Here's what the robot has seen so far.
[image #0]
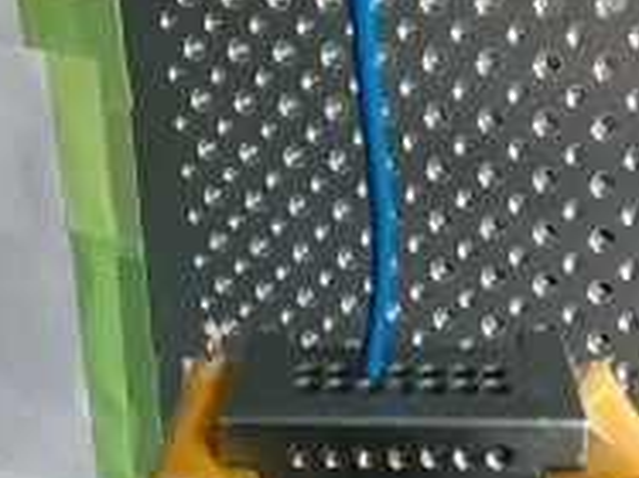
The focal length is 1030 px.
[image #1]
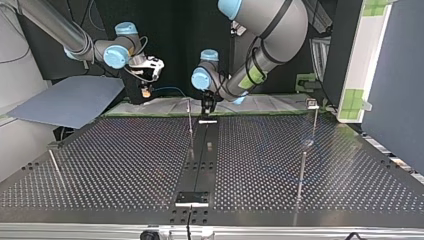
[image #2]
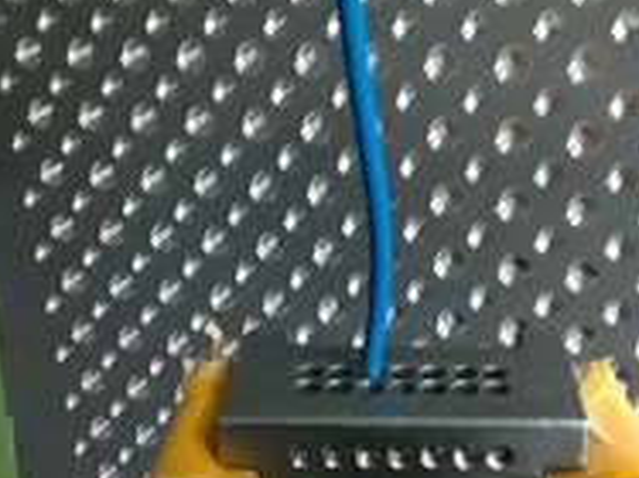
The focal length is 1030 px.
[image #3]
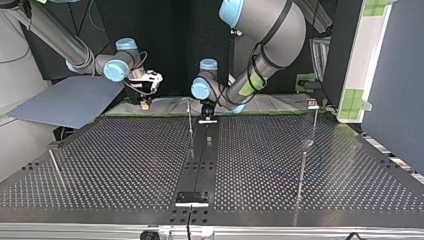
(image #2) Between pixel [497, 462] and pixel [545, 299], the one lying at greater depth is pixel [545, 299].
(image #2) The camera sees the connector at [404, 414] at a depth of 113 mm.
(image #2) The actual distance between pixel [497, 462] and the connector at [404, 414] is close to 12 mm.
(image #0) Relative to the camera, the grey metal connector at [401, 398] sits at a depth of 116 mm.
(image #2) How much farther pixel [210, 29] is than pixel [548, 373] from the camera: 192 mm.
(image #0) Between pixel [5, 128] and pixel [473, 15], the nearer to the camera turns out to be pixel [473, 15].
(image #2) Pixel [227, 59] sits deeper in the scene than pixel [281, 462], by 195 mm.
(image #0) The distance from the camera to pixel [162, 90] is 415 mm.
